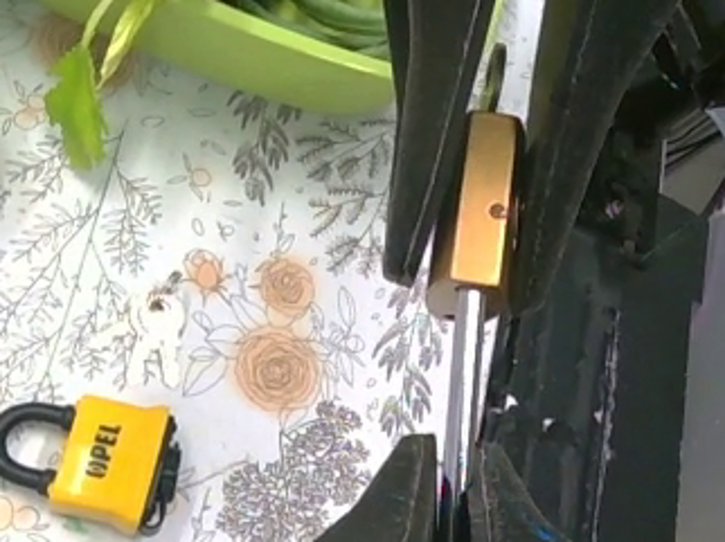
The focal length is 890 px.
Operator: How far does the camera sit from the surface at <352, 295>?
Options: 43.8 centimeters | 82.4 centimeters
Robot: 43.8 centimeters
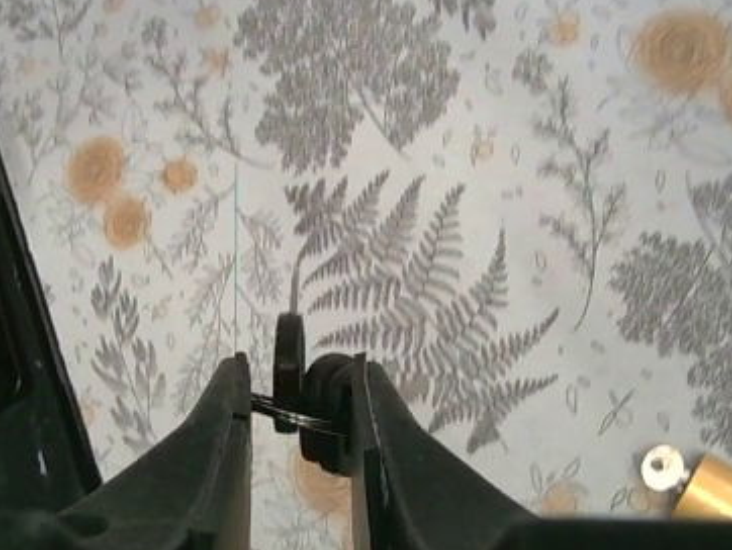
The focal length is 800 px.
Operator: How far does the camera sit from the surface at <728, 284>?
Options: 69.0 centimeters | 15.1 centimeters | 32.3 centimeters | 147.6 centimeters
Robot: 32.3 centimeters
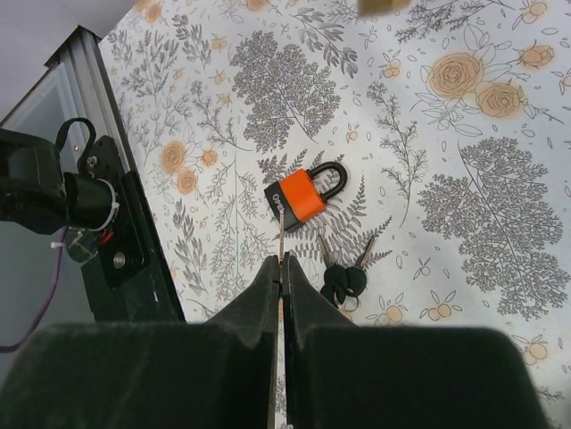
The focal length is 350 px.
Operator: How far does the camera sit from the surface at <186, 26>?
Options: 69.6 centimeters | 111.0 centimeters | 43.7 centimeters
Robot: 43.7 centimeters
